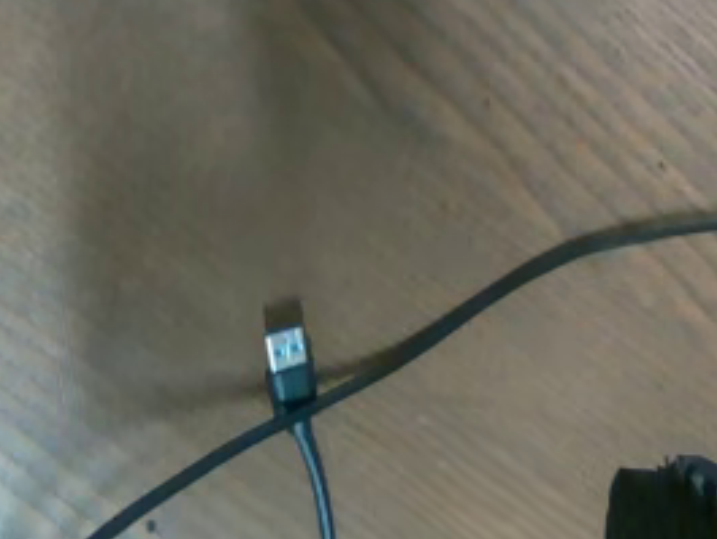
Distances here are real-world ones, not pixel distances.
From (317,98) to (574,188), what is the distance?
10.4 centimetres

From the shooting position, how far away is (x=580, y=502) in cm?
32.7

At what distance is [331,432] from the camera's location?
0.965ft

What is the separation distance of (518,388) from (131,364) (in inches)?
5.35

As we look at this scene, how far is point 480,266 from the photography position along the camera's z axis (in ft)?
1.049

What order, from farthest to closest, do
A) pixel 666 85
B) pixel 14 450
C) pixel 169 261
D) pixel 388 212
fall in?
pixel 666 85, pixel 388 212, pixel 169 261, pixel 14 450

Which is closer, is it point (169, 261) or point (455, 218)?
point (169, 261)

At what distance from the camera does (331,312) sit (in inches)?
11.70

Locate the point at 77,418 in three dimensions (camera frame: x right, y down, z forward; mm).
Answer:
(-86, 46, 263)

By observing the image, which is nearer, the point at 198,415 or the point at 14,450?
the point at 14,450

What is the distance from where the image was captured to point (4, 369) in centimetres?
25.6

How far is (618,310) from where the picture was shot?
340 mm

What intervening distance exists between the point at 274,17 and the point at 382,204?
7.4cm

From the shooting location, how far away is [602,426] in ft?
1.093

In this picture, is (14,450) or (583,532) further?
(583,532)

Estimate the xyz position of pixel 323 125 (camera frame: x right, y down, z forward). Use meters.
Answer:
(-0.013, -0.049, 0.301)

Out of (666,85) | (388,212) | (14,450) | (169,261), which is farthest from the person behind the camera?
(666,85)

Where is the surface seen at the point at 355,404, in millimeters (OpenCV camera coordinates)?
(-2, 44, 298)

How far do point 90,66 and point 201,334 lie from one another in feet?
0.307

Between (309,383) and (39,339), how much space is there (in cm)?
8.8

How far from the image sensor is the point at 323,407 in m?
0.294

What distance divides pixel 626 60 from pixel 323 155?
132 millimetres

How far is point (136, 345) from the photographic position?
27.2 centimetres
